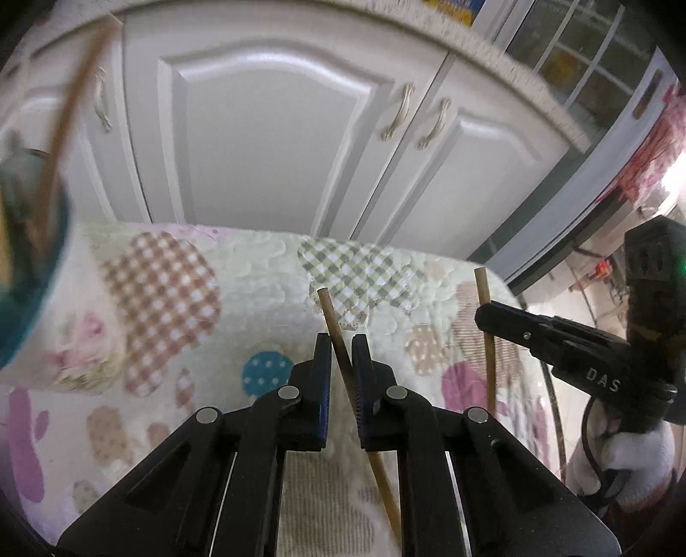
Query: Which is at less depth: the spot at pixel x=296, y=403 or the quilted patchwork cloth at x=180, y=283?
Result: The spot at pixel x=296, y=403.
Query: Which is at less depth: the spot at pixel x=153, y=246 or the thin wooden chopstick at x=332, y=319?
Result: The thin wooden chopstick at x=332, y=319.
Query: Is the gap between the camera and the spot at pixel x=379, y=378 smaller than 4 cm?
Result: Nope
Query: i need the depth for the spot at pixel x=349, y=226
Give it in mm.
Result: Roughly 571 mm from the viewpoint.
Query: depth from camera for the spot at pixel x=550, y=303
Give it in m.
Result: Roughly 1.213 m.
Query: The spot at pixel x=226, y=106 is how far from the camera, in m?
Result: The depth is 0.282 m.
